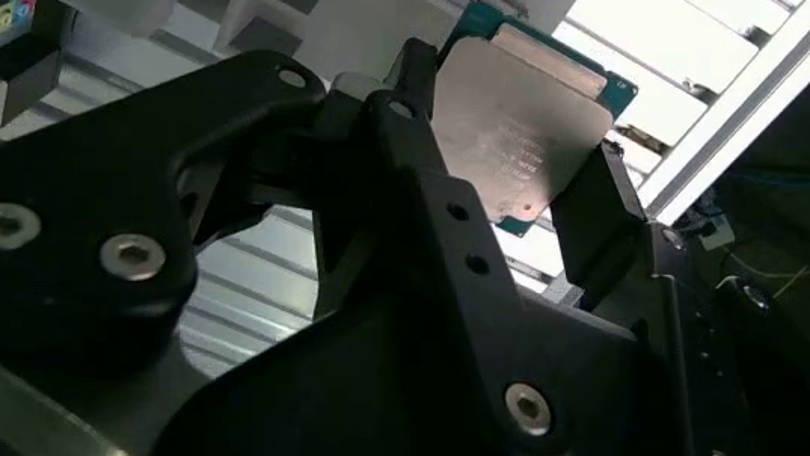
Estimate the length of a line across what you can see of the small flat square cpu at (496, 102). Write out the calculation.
Real size ≈ 4.3 cm
Edges: (439, 58), (579, 166)
Size in pixels = √((579 − 439)² + (166 − 58)²) = 177 px
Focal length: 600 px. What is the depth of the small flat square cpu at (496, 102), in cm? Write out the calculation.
Depth = focal length × real size / size in pixels = 600 × 4.3 / 177 = 14.6 cm
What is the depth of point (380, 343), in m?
0.070
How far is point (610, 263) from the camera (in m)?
0.127
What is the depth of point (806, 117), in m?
1.213
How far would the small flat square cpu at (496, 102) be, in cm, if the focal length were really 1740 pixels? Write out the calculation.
Depth = focal length × real size / size in pixels = 1740 × 4.3 / 177 = 42.3 cm
